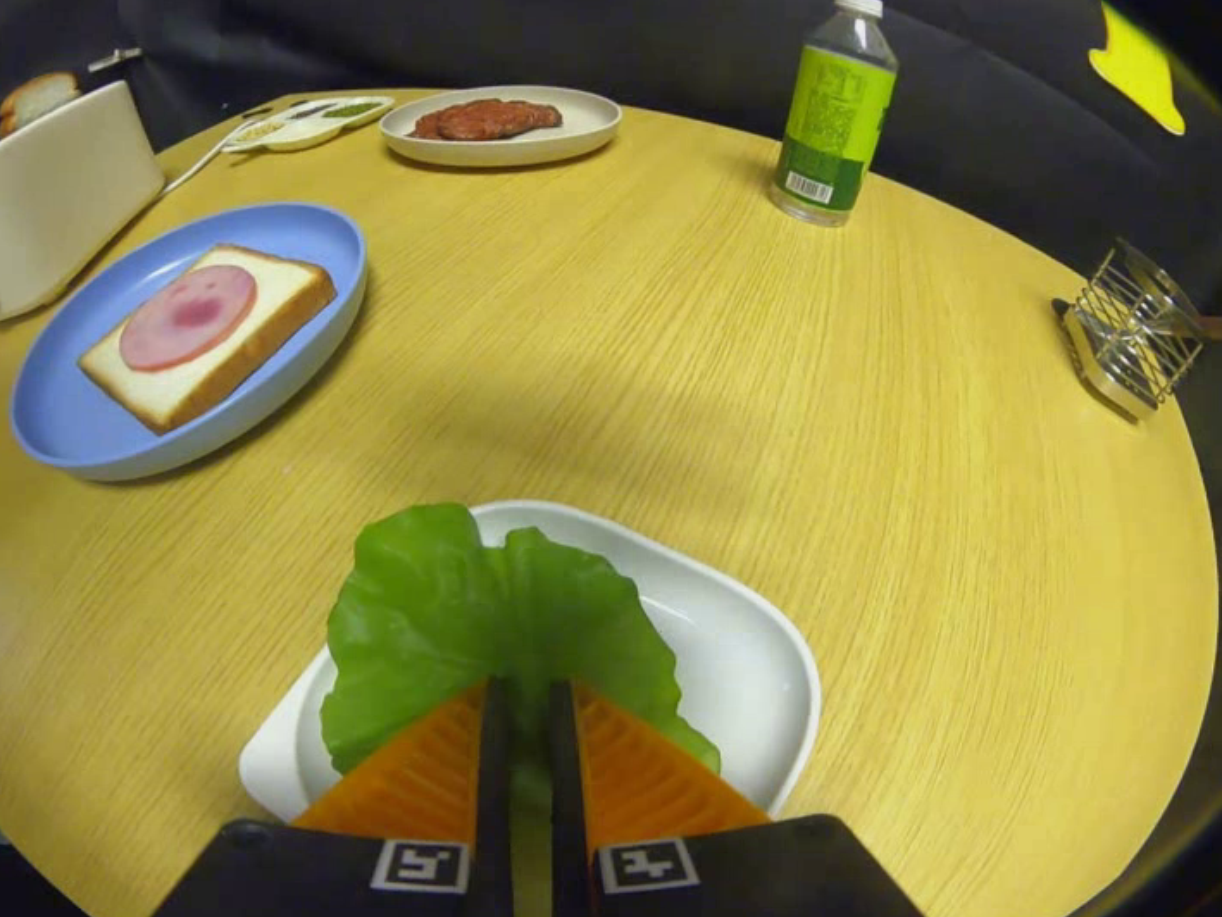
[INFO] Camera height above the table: 18.1 cm
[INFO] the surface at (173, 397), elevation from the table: 3.8 cm
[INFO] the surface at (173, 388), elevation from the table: 3.9 cm
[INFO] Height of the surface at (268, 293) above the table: 4.2 cm
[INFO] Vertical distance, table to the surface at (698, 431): 0.0 cm
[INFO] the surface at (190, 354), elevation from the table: 4.3 cm
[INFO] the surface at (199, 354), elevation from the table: 4.1 cm
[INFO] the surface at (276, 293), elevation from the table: 4.1 cm
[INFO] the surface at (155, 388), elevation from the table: 3.9 cm
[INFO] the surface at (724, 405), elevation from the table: 0.0 cm
